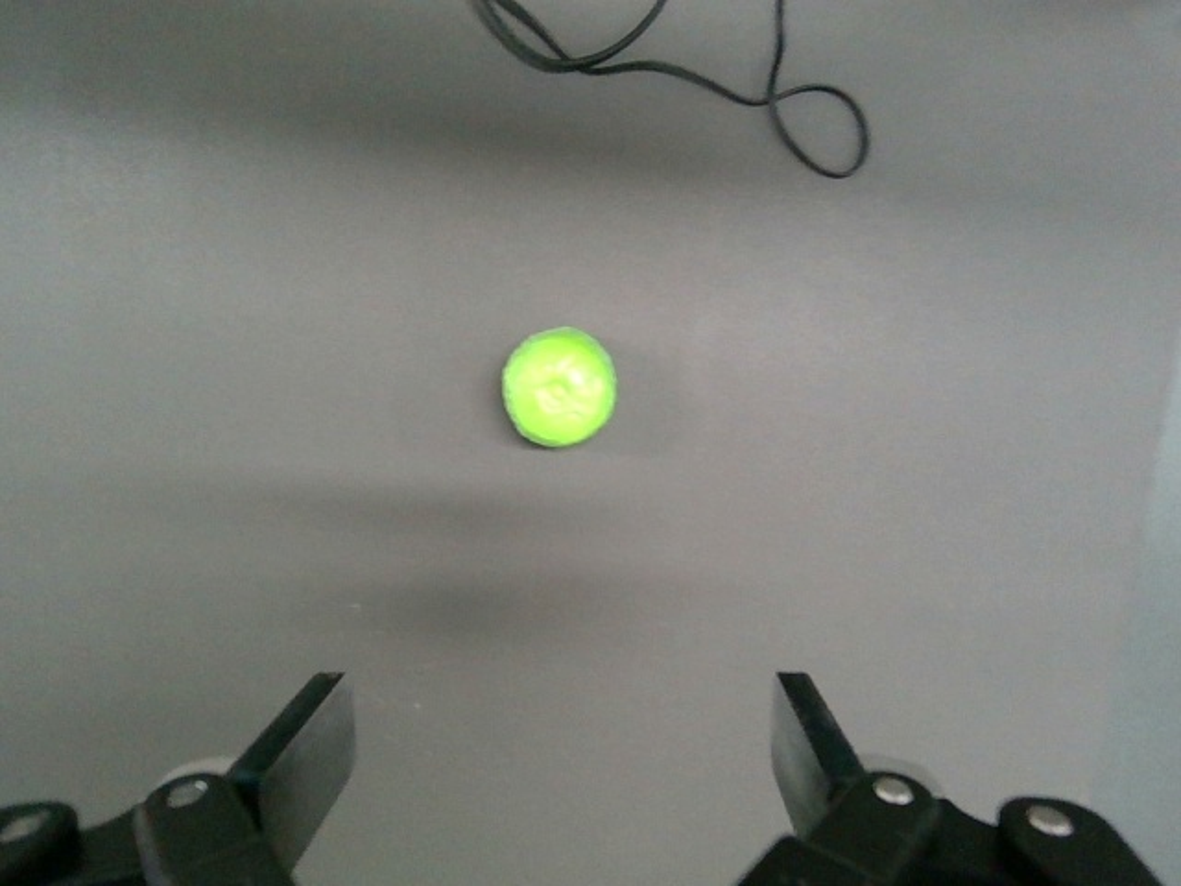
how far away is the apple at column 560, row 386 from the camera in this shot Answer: 41.6 centimeters
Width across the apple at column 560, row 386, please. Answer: 7.0 centimeters
